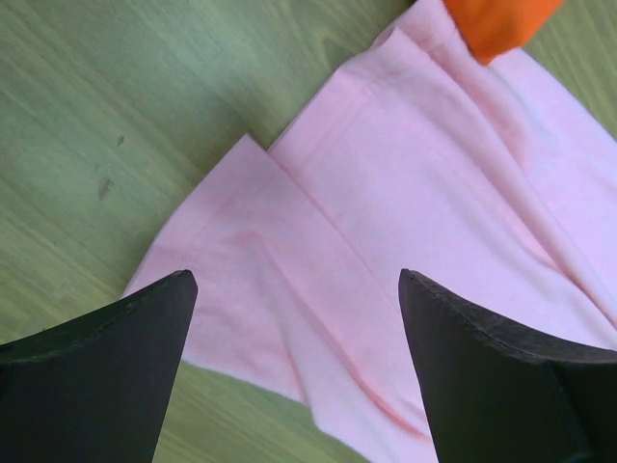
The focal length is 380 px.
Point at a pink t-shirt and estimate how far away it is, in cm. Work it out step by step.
Position in the image: (444, 166)
Edges: (263, 387), (583, 109)
Span in the image = sqrt((583 - 263)^2 + (387 - 109)^2) = 424 px
True span ≈ 25.8 cm
Depth = focal length * true span / span in the image = 380 * 25.8 / 424 = 23.1 cm
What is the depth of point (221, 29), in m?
0.173
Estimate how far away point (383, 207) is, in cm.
21.6
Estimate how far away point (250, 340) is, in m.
0.225
